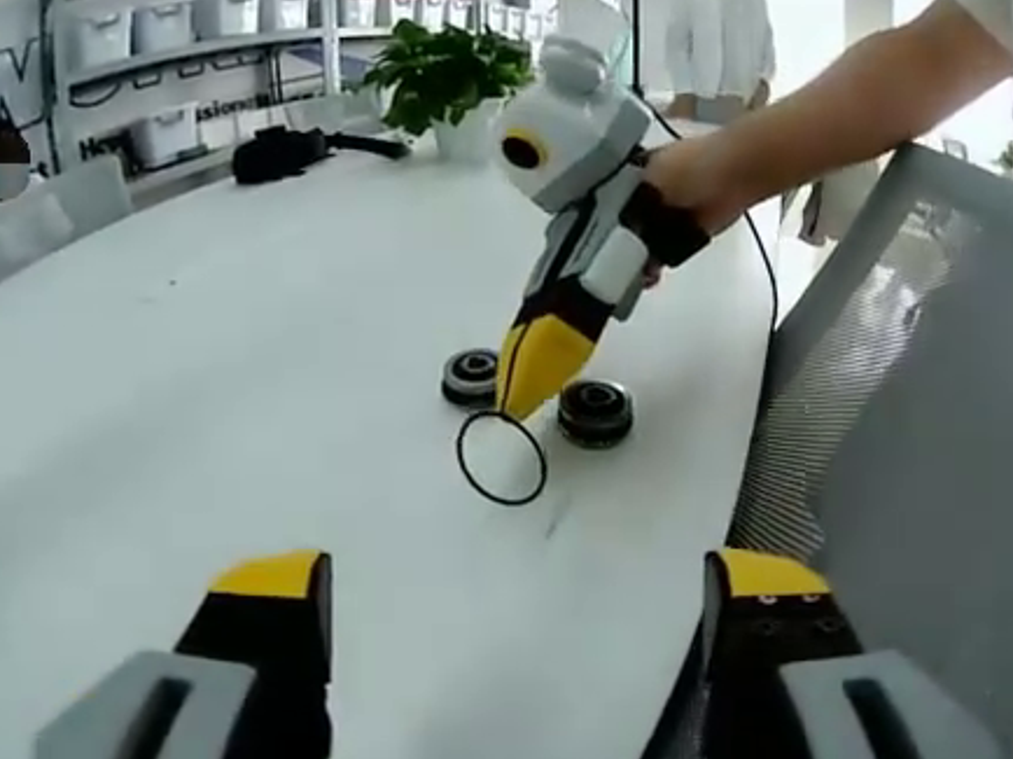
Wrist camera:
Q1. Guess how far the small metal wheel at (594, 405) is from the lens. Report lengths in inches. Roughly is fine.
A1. Around 10 inches.

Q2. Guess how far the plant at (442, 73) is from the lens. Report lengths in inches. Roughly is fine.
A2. Around 32 inches.

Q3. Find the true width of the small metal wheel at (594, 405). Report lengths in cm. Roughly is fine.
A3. That'd be about 4 centimeters.

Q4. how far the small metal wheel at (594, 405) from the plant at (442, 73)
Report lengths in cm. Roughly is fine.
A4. approx 78 centimeters

